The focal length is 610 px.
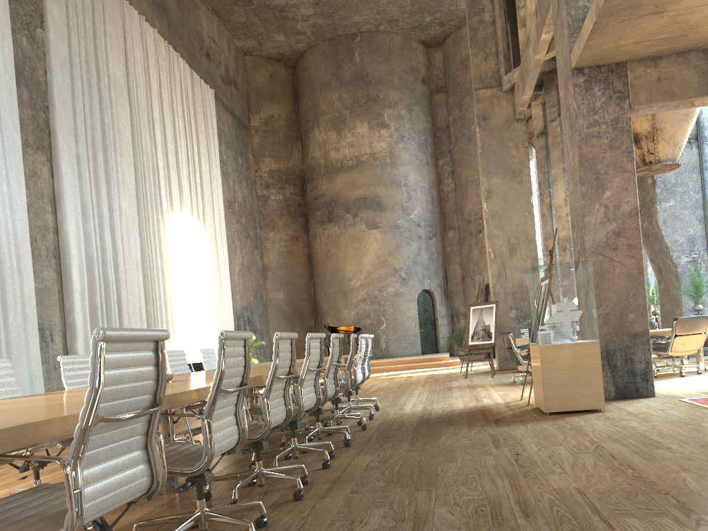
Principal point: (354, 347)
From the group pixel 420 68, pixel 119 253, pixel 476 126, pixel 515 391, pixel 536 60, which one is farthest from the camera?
pixel 420 68

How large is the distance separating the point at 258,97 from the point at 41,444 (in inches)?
801

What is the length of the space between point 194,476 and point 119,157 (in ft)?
36.5

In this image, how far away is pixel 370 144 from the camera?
821 inches

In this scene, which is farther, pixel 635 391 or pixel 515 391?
pixel 515 391

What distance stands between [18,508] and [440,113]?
22.8 m

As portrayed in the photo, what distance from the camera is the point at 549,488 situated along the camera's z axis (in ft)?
11.2

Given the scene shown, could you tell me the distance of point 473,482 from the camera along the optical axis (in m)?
3.73

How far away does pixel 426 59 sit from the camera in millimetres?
22264

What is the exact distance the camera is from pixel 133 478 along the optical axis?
2091 mm

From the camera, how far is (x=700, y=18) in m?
6.08

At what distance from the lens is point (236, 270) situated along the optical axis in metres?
18.9

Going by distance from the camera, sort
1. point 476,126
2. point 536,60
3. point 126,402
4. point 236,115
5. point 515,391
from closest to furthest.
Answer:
point 126,402 < point 515,391 < point 536,60 < point 476,126 < point 236,115

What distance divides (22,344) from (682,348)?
9.70m

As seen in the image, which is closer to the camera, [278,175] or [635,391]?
[635,391]

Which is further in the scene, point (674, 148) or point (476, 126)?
point (476, 126)

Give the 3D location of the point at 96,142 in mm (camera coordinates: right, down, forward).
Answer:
(-4783, -3818, 11283)

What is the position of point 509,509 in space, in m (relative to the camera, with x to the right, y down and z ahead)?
(0.79, 0.82, 3.09)

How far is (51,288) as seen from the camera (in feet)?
32.6

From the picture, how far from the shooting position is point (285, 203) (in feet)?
72.9

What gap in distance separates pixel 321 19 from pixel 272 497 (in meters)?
19.8

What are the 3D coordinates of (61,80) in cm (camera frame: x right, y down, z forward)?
(-503, -460, 1045)

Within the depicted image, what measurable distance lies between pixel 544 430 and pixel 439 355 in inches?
530
